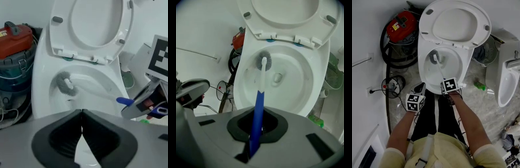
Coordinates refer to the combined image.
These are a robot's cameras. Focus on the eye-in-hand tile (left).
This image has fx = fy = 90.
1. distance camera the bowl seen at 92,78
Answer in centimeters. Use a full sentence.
From where the picture was taken, the bowl seen at 92,78 is about 47.0cm away.
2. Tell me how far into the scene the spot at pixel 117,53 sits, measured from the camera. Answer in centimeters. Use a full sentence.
Along the camera's viewing axis, the spot at pixel 117,53 is 42.9cm out.
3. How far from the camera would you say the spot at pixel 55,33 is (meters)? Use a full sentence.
The estimated depth of the spot at pixel 55,33 from the camera is 0.284m.
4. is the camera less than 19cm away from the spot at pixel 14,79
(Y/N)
N.
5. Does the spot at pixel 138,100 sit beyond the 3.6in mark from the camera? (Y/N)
Y.
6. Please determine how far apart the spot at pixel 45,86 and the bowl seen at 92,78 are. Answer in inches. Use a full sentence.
The estimated distance from the bowl seen at 92,78 to the spot at pixel 45,86 is 10.5in.
